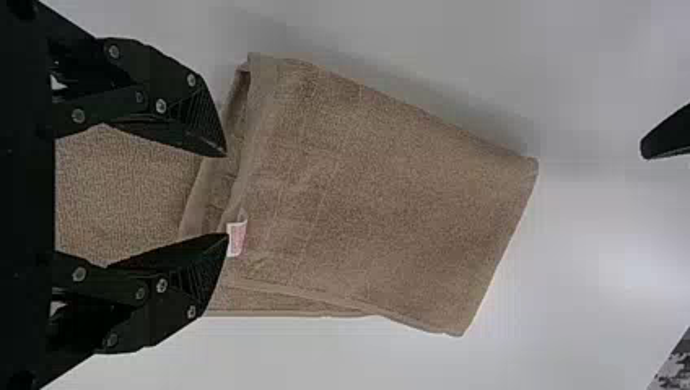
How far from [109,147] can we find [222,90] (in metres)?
0.079

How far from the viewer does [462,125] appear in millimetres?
277

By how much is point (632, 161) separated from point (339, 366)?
350 mm

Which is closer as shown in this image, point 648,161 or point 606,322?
point 648,161

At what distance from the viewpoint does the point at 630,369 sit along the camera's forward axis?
49.6 centimetres

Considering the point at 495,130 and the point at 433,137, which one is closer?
the point at 433,137

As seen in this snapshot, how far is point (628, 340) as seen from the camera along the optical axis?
464 millimetres

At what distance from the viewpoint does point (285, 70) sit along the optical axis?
0.211 meters

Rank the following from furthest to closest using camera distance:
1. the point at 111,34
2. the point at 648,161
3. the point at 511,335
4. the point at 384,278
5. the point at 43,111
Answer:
the point at 511,335, the point at 648,161, the point at 384,278, the point at 111,34, the point at 43,111

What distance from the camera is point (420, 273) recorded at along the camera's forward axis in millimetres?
296

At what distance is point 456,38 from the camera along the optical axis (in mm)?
247

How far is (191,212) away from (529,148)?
27.4 cm

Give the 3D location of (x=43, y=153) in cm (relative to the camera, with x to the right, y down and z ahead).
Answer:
(-8.3, -1.1, 9.5)

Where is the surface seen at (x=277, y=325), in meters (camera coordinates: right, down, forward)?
(-0.066, 0.121, 0.321)

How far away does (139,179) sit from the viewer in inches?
9.24

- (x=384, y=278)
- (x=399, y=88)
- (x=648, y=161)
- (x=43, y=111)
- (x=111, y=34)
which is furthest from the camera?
(x=648, y=161)

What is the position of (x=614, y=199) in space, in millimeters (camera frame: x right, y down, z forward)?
(263, 6, 348)

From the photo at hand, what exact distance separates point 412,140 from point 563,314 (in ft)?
1.043

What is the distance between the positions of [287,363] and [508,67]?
1.075 ft

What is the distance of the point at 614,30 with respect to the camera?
0.888ft

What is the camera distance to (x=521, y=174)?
27.9 cm

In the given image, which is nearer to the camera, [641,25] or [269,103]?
[269,103]

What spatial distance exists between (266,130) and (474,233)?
7.32 inches
